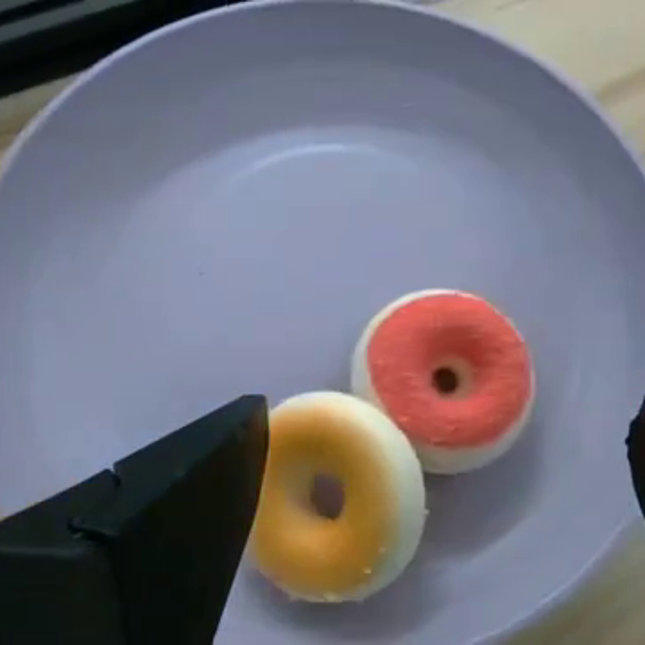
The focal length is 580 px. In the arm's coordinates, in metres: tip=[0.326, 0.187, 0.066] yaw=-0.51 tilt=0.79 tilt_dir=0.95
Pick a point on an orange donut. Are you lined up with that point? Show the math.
Orange donut: pixel (334, 491)
Going straight down, the gripper lands at: (426, 472)
Offset right in the picture ≈ -0.023 m
Offset up in the picture ≈ -0.005 m
Picture right, in the arm's axes = (cos(yaw), sin(yaw)) = (cos(-0.51), sin(-0.51)) = (0.873, -0.488)
Picture up, in the arm's axes = (-sin(yaw), cos(yaw)) = (0.488, 0.873)
Move = offset right × picture right + offset up × picture up = -0.023 × (0.873, -0.488) + (-0.005) × (0.488, 0.873) = (-0.023, 0.007) m
Target = tip + move = (0.326, 0.187) + (-0.023, 0.007) = (0.303, 0.194) m
Length of the move = √((-0.023)² + 0.007²) = 0.024 m
Lined up (within 0.02 m)? 0.024 ≥ 0.02, so no
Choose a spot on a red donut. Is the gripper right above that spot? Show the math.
Red donut: pixel (448, 373)
Going straight down, the gripper lands at: (426, 472)
Offset right in the picture ≈ 0.006 m
Offset up in the picture ≈ 0.025 m
Picture right, in the arm's axes = (cos(yaw), sin(yaw)) = (cos(-0.51), sin(-0.51)) = (0.873, -0.488)
Picture up, in the arm's axes = (-sin(yaw), cos(yaw)) = (0.488, 0.873)
Move = offset right × picture right + offset up × picture up = 0.006 × (0.873, -0.488) + 0.025 × (0.488, 0.873) = (0.017, 0.019) m
Target = tip + move = (0.326, 0.187) + (0.017, 0.019) = (0.343, 0.206) m
Length of the move = √(0.017² + 0.019²) = 0.025 m
Lined up (within 0.02 m)? 0.025 ≥ 0.02, so no
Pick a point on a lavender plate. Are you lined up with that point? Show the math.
Lavender plate: pixel (187, 199)
Going straight down, the gripper lands at: (426, 472)
Offset right in the picture ≈ -0.074 m
Offset up in the picture ≈ 0.085 m
Picture right, in the arm's axes = (cos(yaw), sin(yaw)) = (cos(-0.51), sin(-0.51)) = (0.873, -0.488)
Picture up, in the arm's axes = (-sin(yaw), cos(yaw)) = (0.488, 0.873)
Move = offset right × picture right + offset up × picture up = -0.074 × (0.873, -0.488) + 0.085 × (0.488, 0.873) = (-0.023, 0.110) m
Target = tip + move = (0.326, 0.187) + (-0.023, 0.110) = (0.303, 0.297) m
Length of the move = √((-0.023)² + 0.110²) = 0.112 m
Lined up (within 0.02 m)? 0.112 ≥ 0.02, so no
